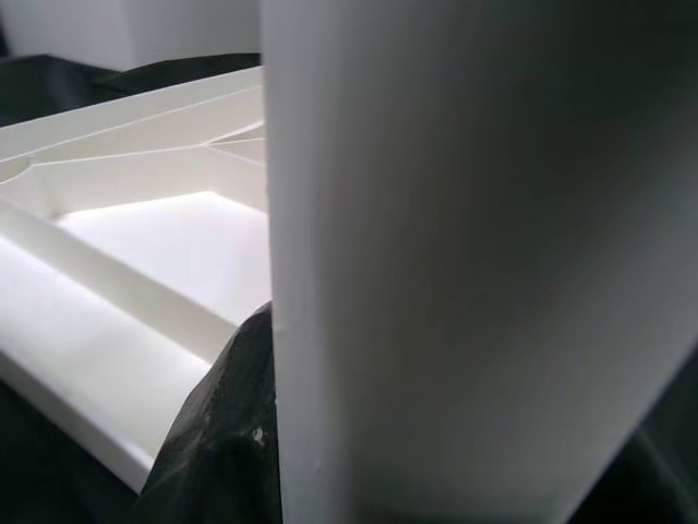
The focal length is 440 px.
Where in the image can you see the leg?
(458, 263)

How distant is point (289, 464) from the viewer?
0.206 ft

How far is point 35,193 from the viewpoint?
225mm

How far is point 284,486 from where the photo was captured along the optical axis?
0.206 feet

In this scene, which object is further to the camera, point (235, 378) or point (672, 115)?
point (235, 378)

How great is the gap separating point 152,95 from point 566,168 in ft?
1.138

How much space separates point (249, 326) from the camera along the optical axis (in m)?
0.071

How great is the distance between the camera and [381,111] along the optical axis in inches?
1.86

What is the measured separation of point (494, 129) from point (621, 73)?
1.2 cm

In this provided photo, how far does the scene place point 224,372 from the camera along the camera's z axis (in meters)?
0.064

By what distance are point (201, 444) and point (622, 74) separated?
0.063m

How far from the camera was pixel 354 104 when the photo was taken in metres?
0.048

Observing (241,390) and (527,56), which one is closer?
(527,56)

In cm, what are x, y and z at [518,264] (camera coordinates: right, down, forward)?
(1.9, 0.1, 4.9)

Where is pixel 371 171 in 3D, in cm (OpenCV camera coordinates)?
(0.3, -1.0, 5.0)

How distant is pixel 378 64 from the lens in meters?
0.045
